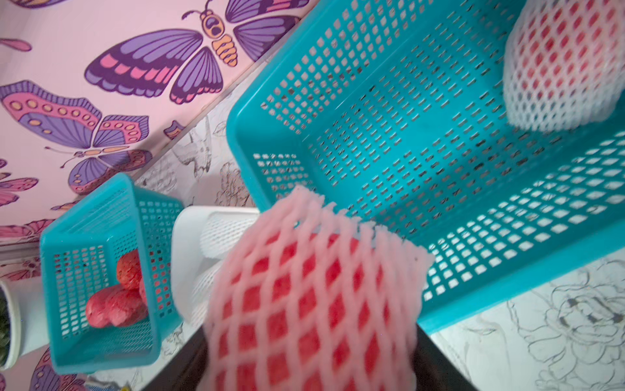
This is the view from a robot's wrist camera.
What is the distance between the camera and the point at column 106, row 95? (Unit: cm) 33.7 centimetres.
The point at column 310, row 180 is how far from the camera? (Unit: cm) 30.0 centimetres.
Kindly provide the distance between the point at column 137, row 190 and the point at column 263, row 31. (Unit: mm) 303 millimetres.
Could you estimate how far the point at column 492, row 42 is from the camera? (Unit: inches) 9.0 inches.
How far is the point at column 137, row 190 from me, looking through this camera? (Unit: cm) 34.1 centimetres.
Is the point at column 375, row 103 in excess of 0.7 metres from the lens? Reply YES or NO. NO.
